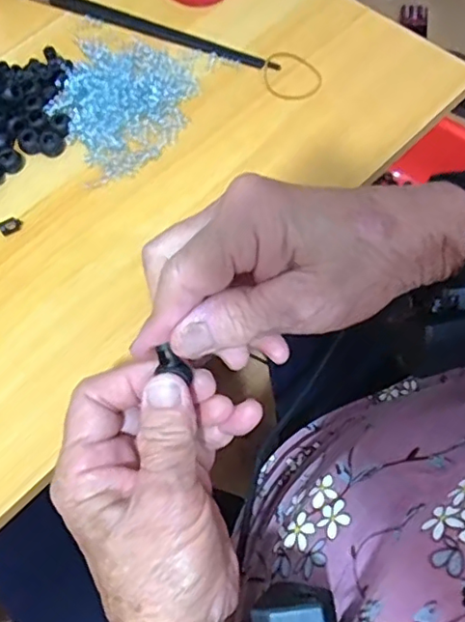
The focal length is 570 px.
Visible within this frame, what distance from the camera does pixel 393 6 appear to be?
1275 millimetres

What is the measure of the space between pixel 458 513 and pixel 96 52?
0.43m

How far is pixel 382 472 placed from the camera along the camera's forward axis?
28.4cm

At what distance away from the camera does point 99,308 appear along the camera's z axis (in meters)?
0.38

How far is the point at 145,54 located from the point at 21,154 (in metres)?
0.13

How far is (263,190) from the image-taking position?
0.764ft

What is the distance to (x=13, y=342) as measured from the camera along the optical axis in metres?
0.36

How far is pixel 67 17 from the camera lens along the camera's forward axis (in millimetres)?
495

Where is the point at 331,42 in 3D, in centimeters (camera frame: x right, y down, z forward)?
(7.9, -21.5, 47.1)

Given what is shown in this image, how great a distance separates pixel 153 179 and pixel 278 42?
0.16 m

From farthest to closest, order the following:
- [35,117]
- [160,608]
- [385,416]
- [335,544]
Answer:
[35,117]
[385,416]
[335,544]
[160,608]

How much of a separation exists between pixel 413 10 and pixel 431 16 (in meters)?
0.04

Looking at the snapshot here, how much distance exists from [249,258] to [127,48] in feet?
1.03

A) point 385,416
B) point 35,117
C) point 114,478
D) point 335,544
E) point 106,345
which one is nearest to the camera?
point 114,478

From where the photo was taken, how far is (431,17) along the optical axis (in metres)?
1.24

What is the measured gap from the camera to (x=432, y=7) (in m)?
1.24

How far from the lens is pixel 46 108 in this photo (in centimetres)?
43.6

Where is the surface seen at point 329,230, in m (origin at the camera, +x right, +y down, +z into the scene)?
(0.039, -0.032, 0.232)

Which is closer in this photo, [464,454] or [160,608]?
[160,608]

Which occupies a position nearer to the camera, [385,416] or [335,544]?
[335,544]

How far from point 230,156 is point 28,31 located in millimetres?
220

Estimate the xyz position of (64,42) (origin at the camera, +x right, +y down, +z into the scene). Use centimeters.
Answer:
(-14.0, -22.3, 48.2)
